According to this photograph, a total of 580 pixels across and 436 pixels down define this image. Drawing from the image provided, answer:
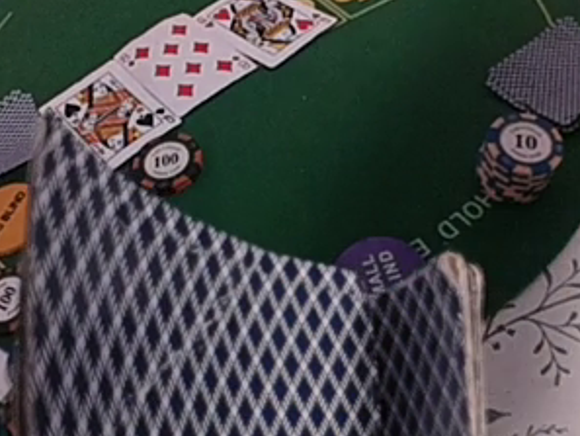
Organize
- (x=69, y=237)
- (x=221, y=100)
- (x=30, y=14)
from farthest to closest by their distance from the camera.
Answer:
(x=30, y=14) > (x=221, y=100) > (x=69, y=237)

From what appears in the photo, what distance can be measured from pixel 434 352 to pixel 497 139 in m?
0.266

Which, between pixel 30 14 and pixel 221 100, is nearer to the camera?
pixel 221 100

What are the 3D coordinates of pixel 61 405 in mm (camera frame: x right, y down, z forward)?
(-20, 16, 54)

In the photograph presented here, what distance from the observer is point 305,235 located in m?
0.338

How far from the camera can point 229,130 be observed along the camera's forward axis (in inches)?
15.17

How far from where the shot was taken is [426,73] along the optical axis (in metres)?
0.396

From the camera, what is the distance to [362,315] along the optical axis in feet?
0.286

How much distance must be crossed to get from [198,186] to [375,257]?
10.7cm

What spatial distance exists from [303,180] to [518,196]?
0.114 m

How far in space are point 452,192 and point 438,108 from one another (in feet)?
0.202

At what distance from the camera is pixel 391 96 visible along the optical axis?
388 millimetres

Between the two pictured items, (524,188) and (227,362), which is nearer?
(227,362)

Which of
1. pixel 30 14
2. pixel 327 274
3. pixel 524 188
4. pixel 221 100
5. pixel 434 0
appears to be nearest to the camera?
pixel 327 274

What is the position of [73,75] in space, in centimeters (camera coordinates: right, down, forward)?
(-14.8, -9.8, 43.3)

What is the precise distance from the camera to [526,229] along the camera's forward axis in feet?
1.071

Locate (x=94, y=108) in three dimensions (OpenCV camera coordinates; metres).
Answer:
(-0.125, -0.070, 0.410)

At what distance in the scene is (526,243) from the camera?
0.322m

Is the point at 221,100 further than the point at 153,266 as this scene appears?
Yes

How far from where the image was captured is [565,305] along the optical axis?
0.302m

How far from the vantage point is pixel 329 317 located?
0.083 metres

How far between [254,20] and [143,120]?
0.108m

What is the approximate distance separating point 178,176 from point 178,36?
0.130 meters
